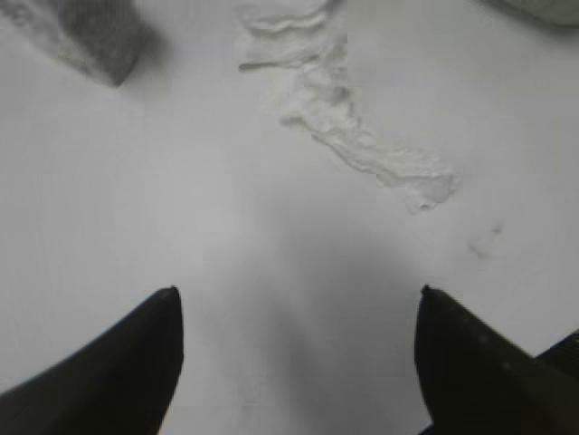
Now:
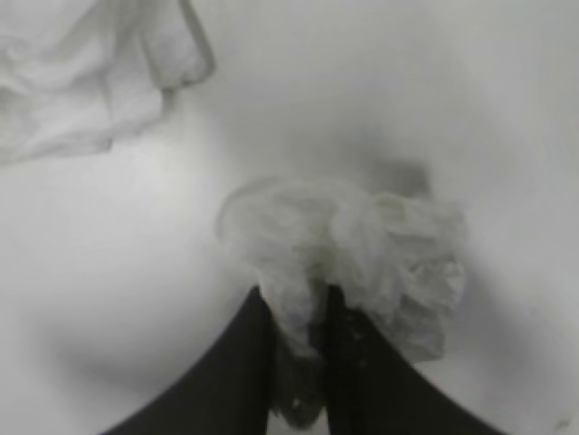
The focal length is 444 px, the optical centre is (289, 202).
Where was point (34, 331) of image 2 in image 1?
[240, 145]
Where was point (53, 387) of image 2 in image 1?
[242, 173]
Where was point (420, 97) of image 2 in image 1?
[411, 65]
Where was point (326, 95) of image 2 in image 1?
[371, 61]
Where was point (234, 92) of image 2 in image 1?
[334, 56]
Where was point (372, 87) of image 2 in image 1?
[390, 59]
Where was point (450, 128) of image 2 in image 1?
[424, 79]
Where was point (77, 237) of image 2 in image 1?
[264, 107]
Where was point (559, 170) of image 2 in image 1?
[475, 102]
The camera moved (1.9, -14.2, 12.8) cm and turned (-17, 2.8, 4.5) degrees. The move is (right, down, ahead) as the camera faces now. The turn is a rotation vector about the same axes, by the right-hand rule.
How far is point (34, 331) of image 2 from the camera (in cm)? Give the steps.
Match in image 1: (240, 145)
Lens distortion: small
Without the rotation = (240, 145) rotated by (17, -2.8, -4.5) degrees = (202, 6)
Parallax in y = 6 − 331 = -325 px
Pixels from centre = 6 − 202 = -196 px
Depth = (focal length × move down − pixels from centre × move ahead) / parallax = (444 × (-14.2) − (-196) × 12.8) / (-325) = (-6304.8 − (-2508.8)) / (-325) = -3796 / (-325) = 11.7 cm
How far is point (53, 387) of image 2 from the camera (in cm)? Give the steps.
Match in image 1: (242, 173)
Lens distortion: small
Without the rotation = (242, 173) rotated by (17, -2.8, -4.5) degrees = (208, 38)
Parallax in y = 38 − 387 = -349 px
Pixels from centre = 38 − 202 = -164 px
Depth = (focal length × move down − pixels from centre × move ahead) / parallax = (444 × (-14.2) − (-164) × 12.8) / (-349) = (-6304.8 − (-2099.2)) / (-349) = -4205.6 / (-349) = 12.1 cm
